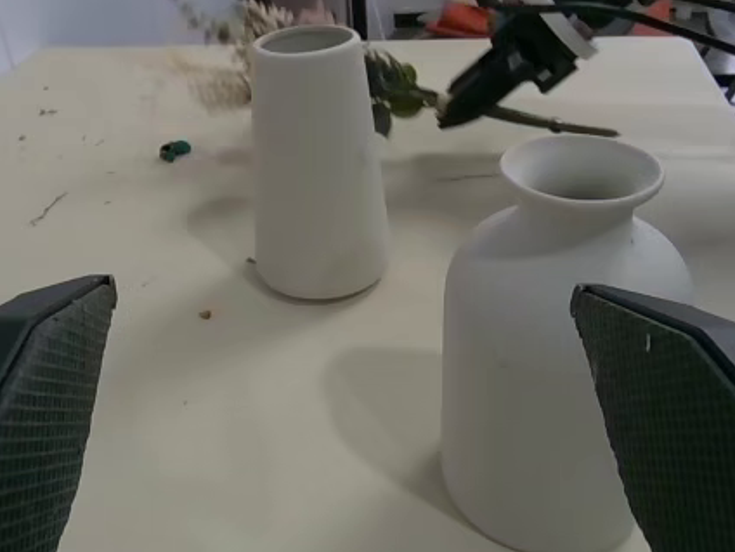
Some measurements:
> If I'm looking through this camera, how far away is the point at (x=148, y=292), in mm?
396
> distance from camera to the point at (x=19, y=387), in mm?
66
> The point at (x=236, y=506) and the point at (x=219, y=410): which of them is farther from the lens?
point at (x=219, y=410)
> Could you check if the point at (x=510, y=426) is closer to the camera than 100 millimetres? Write 1 for yes and 0 for no.
0
> From where the camera is, is the point at (x=500, y=299) the more distant one compared to the point at (x=541, y=46)? Write 1 for yes and 0 for no.
0
